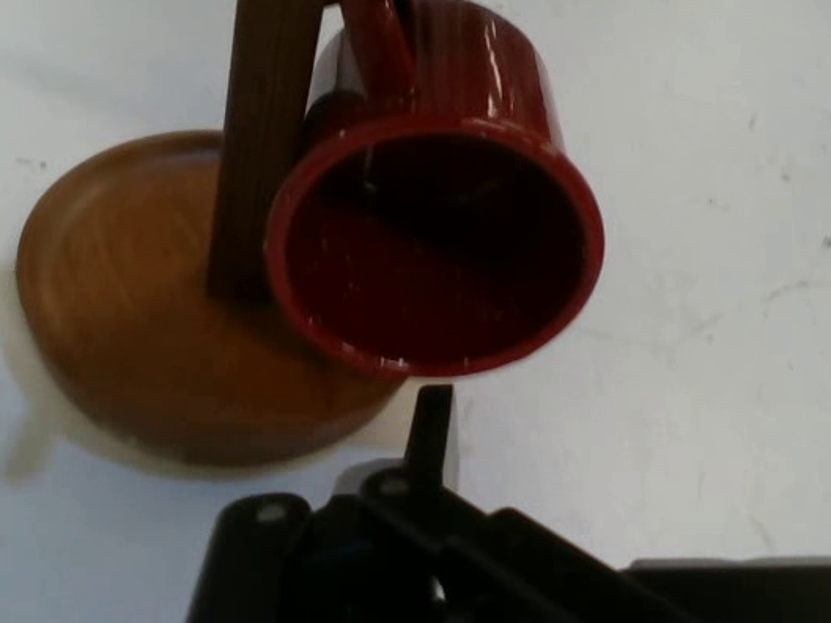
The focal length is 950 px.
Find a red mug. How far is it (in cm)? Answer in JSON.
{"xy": [435, 238], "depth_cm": 35.1}
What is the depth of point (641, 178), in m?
0.49
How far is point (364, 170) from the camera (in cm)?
35.0
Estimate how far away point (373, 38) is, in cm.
25.4
